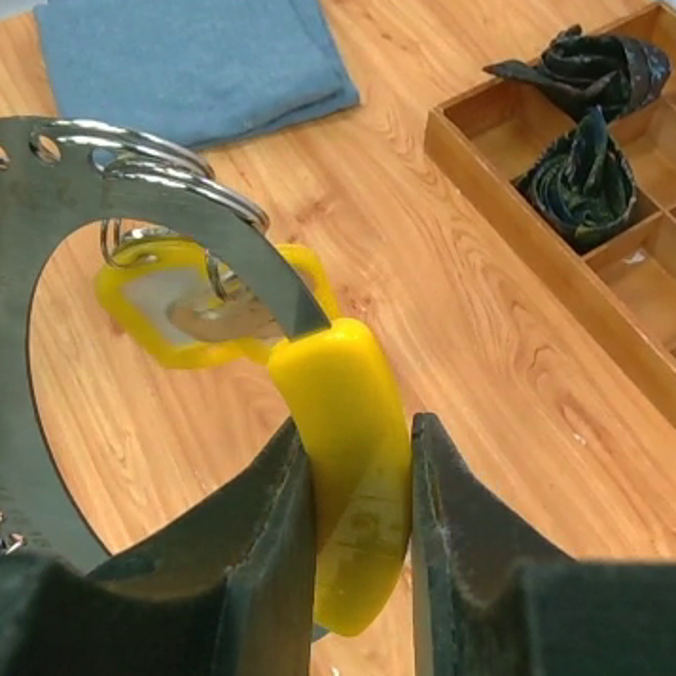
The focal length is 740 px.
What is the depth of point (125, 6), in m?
0.649
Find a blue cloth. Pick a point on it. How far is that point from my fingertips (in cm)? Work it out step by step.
Where the fingertips would meet: pixel (367, 431), depth ≈ 14.9 cm
Blue cloth: pixel (218, 55), depth ≈ 62.7 cm
Ahead = object depth − fingertip depth = 62.7 − 14.9 = 47.8 cm
Right of the fingertips ≈ -14.8 cm
Down from the fingertips ≈ -25.7 cm
Distance = √(ahead² + right² + down²) = √(47.8² + (-14.8)² + (-25.7)²) = 56.3 cm
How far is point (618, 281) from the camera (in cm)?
56.5
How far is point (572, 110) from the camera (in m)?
0.566
